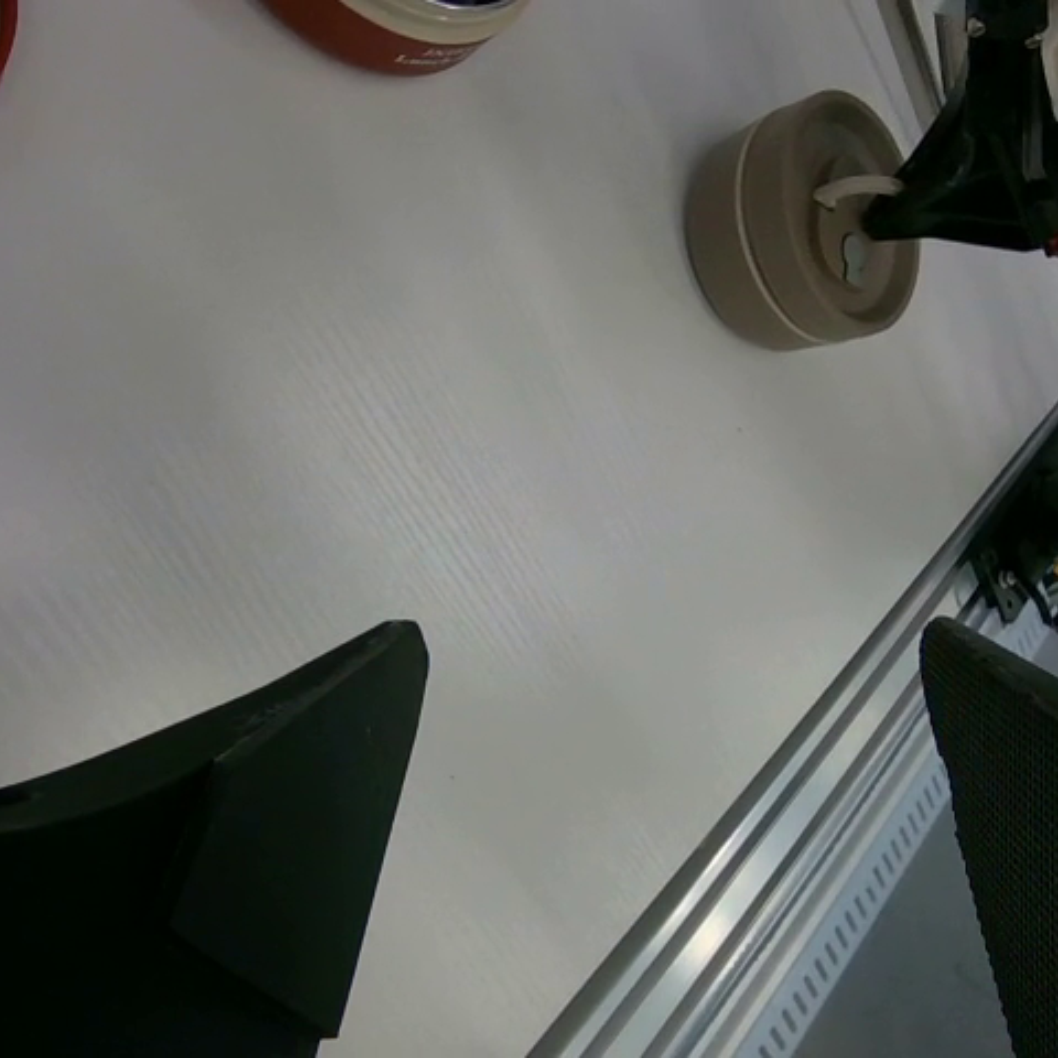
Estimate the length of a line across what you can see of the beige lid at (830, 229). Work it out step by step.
Physical span: about 10.8 cm
Endpoints: (807, 99), (849, 336)
Span in pixels = sqrt((849 - 807)^2 + (336 - 99)^2) = 241 px
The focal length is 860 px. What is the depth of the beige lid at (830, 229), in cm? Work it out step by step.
Distance = focal length * physical span / span in pixels = 860 * 10.8 / 241 = 38.5 cm
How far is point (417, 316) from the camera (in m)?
0.329
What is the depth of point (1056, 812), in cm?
9.6
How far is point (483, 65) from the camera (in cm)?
35.0
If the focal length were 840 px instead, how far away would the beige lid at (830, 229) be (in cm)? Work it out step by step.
Distance = focal length * physical span / span in pixels = 840 * 10.8 / 241 = 37.6 cm
